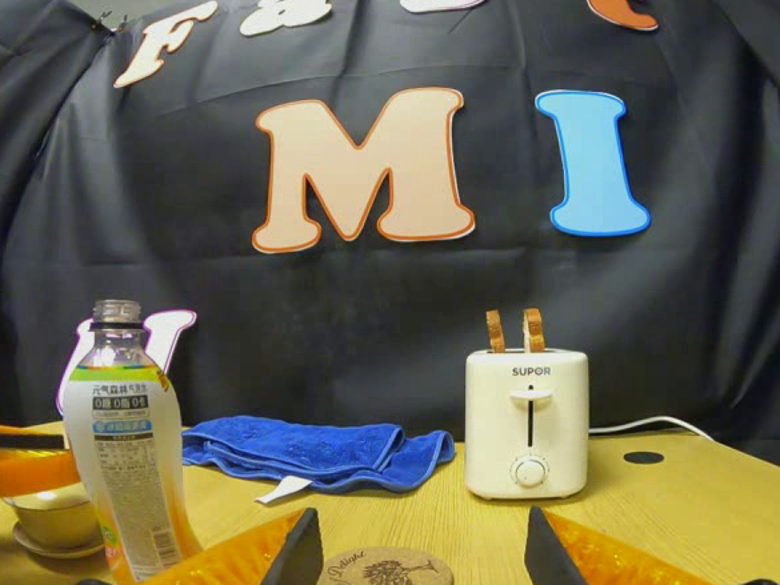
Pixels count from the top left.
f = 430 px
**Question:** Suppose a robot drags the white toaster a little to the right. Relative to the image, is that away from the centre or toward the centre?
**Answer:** Away from the centre

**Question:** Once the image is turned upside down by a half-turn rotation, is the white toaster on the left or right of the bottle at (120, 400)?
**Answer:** Left

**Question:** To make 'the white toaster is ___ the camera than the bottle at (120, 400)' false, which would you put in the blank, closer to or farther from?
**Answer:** Closer to

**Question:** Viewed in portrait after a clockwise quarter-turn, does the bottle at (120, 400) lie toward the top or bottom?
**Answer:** Top

